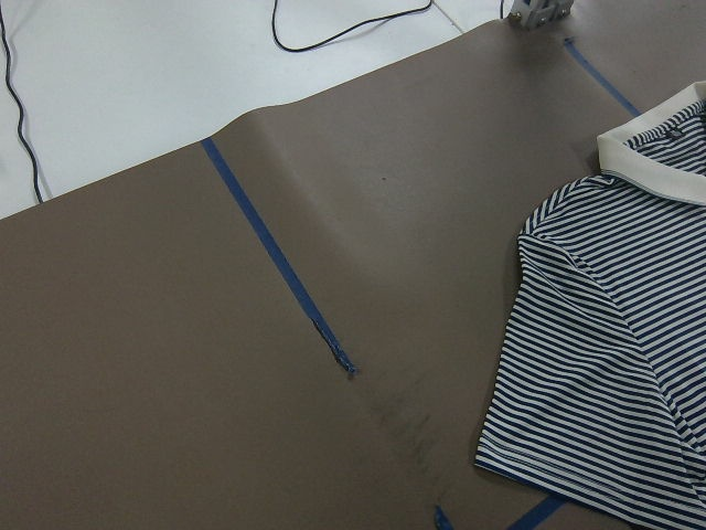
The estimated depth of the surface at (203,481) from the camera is 34 cm.
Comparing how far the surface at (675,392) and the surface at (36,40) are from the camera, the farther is the surface at (36,40).
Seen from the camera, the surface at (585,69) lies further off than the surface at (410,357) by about 16 cm.
